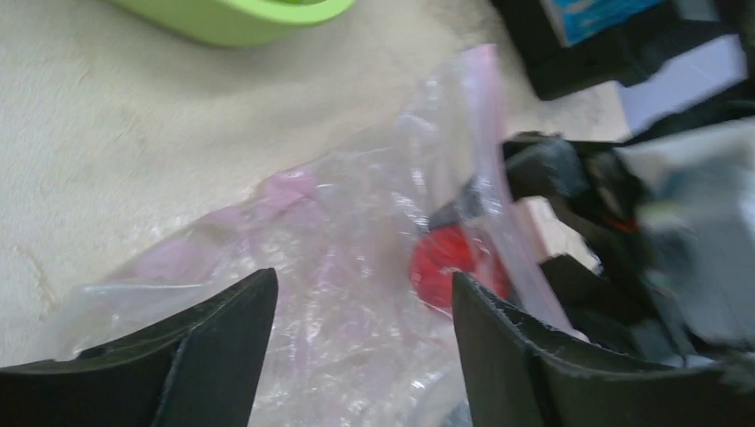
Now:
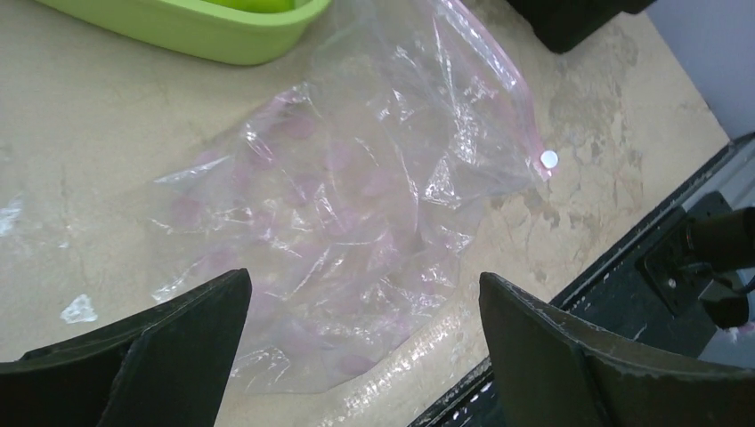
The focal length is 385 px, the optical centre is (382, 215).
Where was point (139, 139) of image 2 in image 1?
[37, 123]
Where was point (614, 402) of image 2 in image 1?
on the gripper
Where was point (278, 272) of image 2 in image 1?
hidden
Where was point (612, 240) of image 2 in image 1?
hidden
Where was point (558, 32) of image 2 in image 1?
[549, 80]
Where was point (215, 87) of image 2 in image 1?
[166, 66]
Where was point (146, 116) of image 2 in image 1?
[53, 89]
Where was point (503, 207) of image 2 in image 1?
hidden
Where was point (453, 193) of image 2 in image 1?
hidden
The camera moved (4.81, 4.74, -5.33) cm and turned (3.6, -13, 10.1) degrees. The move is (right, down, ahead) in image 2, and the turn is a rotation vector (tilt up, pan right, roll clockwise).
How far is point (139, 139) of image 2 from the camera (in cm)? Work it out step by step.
Same point in image 1: (37, 123)
Lens distortion: small
With the camera's turn undone = (37, 123) rotated by (-3.6, 13, -10.1) degrees = (165, 205)
Shift in y = 205 - 139 = 66 px
Pixels from centre = 205 - 215 = -10 px
Depth = (focal length * move down - pixels from centre * move ahead) / shift = (385 * 4.74 - (-10) * (-5.33)) / 66 = (1824.9 - 53.3) / 66 = 1771.6 / 66 = 26.8 cm
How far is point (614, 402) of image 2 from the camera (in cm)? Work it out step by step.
Same point in image 1: it moves with the camera, so can't triangulate
Depth ≈ 6.3 cm
